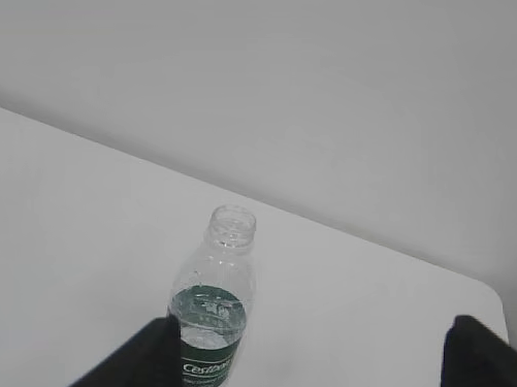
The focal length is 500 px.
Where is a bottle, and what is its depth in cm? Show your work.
Position in the image: (213, 293)
Edge pixels: (172, 294), (246, 317)
Span in pixels = sqrt((246 - 172)**2 + (317 - 294)**2) = 77 px
Real span ~ 5.4 cm
Distance from the camera = focal length * real span / span in pixels = 500 * 5.4 / 77 = 35.1 cm
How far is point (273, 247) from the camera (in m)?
0.587
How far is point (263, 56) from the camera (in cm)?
56.0
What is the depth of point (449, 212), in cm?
62.5
